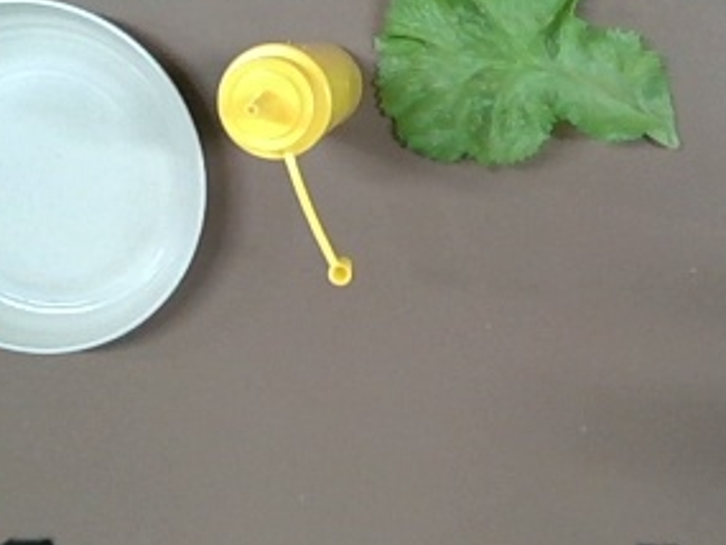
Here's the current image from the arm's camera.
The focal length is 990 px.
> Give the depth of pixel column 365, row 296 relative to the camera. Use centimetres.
57 centimeters
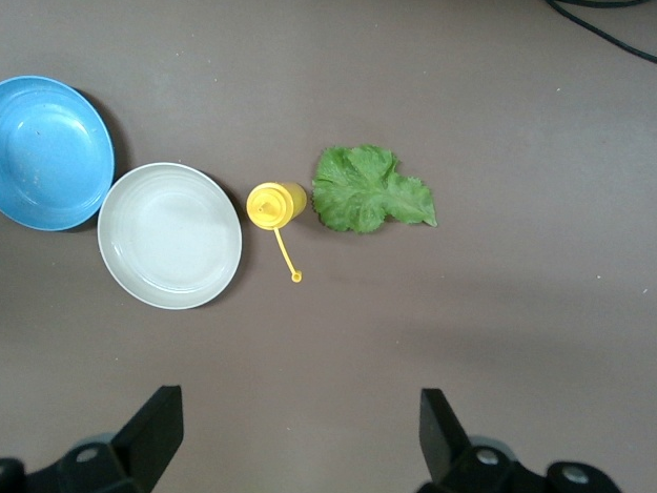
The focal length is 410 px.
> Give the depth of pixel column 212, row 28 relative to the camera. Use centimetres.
51 centimeters
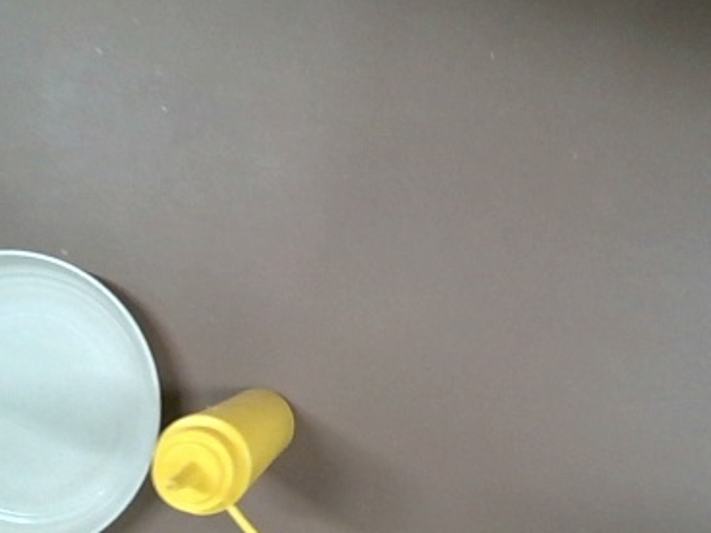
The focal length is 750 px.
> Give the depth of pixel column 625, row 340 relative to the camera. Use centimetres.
46 centimeters
